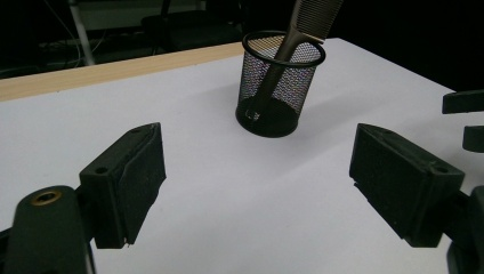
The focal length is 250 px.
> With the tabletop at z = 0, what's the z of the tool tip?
12.4 centimetres
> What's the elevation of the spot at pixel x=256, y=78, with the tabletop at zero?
7.1 centimetres
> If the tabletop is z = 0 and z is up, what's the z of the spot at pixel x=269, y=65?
9.1 centimetres
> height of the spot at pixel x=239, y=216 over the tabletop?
0.0 centimetres
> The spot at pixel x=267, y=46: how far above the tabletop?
8.3 centimetres
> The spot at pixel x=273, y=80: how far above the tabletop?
7.6 centimetres
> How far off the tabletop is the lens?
19.9 centimetres
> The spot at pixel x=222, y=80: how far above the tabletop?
0.0 centimetres
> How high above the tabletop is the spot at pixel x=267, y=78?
7.6 centimetres
